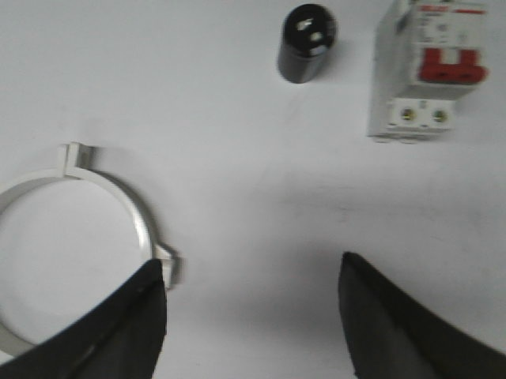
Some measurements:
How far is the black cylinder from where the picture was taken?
21.0 cm
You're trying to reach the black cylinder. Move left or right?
right
